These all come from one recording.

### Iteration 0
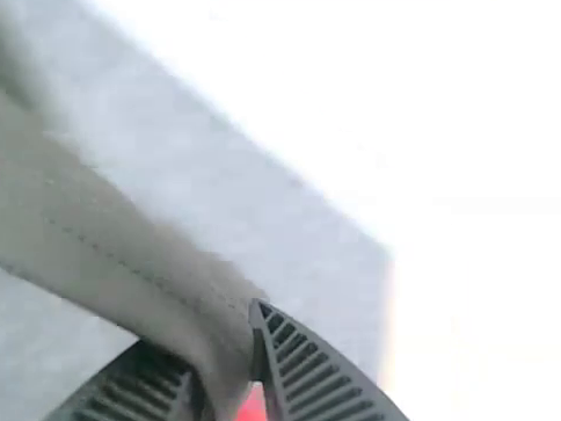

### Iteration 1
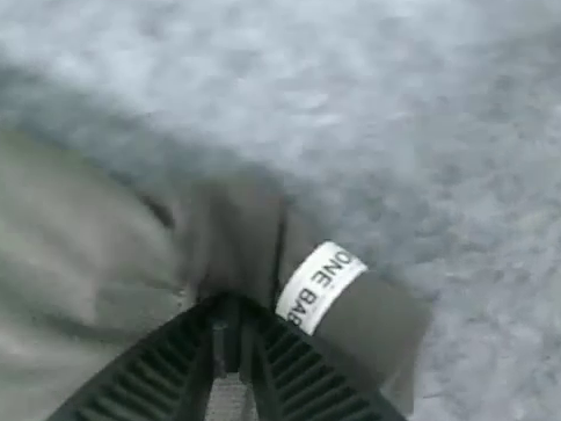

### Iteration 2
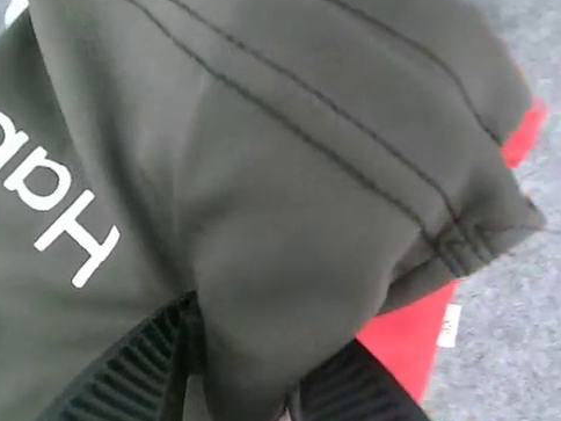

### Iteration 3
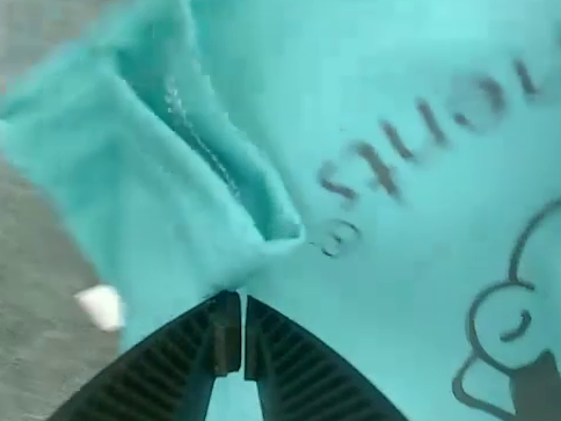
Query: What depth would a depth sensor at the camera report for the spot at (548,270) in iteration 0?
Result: 54.5cm.
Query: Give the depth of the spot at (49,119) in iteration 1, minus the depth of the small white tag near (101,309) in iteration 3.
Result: -6.8cm.
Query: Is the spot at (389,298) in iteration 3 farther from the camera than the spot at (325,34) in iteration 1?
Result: Yes.
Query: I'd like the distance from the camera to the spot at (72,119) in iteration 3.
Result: 13.6cm.
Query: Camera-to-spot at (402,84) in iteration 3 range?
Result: 13.3cm.
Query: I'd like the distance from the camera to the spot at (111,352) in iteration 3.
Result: 19.2cm.
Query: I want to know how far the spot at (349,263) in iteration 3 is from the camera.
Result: 15.0cm.
